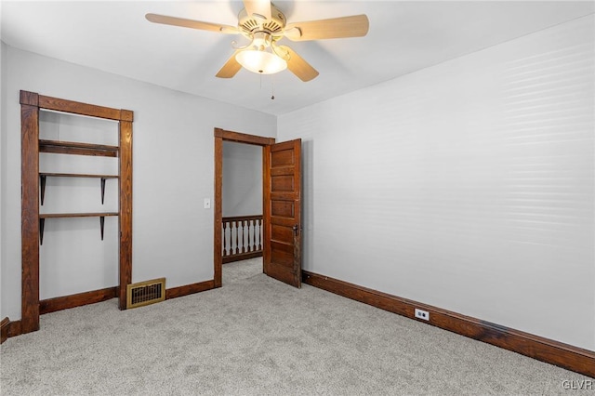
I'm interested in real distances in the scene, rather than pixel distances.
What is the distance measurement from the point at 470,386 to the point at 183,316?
2590 millimetres

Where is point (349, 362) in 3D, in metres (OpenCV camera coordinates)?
(0.39, 1.25, 2.27)

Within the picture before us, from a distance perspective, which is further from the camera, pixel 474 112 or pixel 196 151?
pixel 196 151

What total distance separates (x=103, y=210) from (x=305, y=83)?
274 cm

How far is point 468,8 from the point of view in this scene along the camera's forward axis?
205 cm

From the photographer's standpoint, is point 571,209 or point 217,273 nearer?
point 571,209

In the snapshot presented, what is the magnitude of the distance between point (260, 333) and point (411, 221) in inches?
73.8

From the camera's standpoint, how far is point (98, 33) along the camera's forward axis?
238 cm

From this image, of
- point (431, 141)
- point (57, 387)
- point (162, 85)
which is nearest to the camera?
point (57, 387)

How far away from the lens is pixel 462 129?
2752 millimetres

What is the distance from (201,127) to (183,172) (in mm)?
644

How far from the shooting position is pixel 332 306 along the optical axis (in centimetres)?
340

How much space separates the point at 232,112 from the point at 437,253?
318 cm

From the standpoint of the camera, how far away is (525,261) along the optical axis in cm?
241

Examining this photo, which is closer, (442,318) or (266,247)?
(442,318)

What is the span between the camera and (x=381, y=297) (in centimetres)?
334

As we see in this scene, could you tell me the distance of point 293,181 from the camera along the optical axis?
4.16 meters

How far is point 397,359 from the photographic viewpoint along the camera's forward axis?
2.31 m

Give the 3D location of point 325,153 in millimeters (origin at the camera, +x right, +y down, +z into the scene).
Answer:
(386, -601, 4047)

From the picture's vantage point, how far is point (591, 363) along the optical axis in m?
2.10

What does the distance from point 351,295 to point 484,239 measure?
165 centimetres

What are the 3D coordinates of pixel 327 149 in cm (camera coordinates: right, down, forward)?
(41, -66, 402)

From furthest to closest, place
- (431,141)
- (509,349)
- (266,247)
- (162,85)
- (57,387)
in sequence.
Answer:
(266,247)
(162,85)
(431,141)
(509,349)
(57,387)
